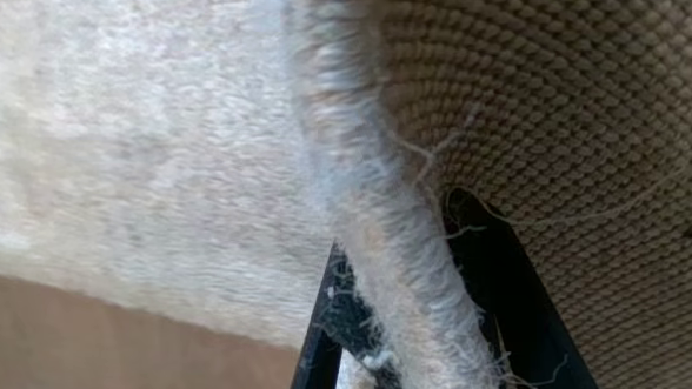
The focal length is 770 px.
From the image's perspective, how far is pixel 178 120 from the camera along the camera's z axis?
371 millimetres

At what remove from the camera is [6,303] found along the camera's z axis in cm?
59.6

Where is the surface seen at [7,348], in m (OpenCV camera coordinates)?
(-0.280, 0.129, 0.631)

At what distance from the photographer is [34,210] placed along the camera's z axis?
49.6 cm

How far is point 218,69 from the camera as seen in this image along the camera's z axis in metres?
0.339

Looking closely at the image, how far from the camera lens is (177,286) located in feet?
1.450

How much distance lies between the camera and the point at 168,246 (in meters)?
0.427

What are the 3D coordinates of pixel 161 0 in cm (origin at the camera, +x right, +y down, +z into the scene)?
(-7.9, -8.3, 34.1)

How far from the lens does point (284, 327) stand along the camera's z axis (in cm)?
39.5

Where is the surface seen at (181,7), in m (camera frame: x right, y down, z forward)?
(-0.069, -0.078, 0.336)

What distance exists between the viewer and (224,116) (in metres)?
0.351

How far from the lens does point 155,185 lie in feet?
1.337
